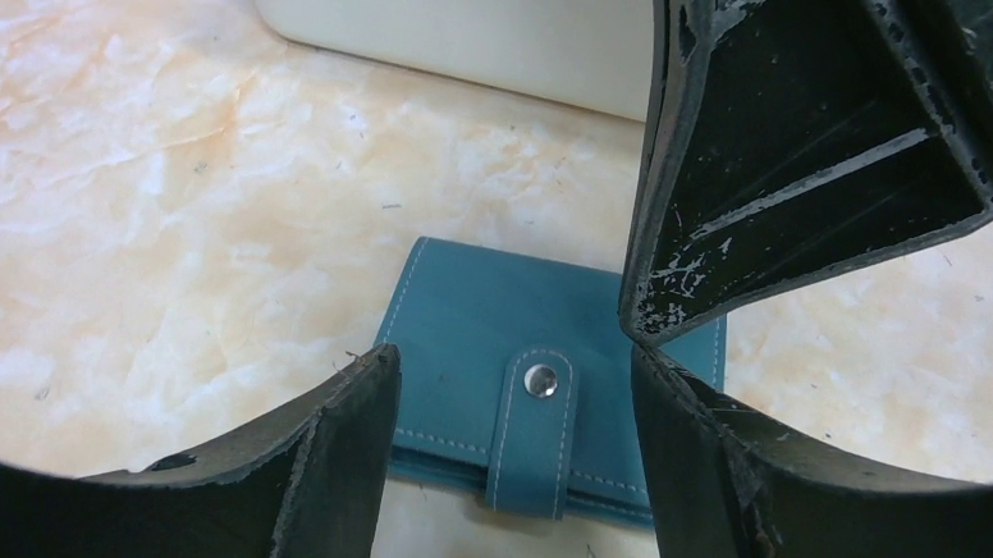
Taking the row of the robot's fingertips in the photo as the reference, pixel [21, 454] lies below it.
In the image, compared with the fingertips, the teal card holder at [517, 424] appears lower.
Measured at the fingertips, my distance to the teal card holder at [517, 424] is 2 cm.
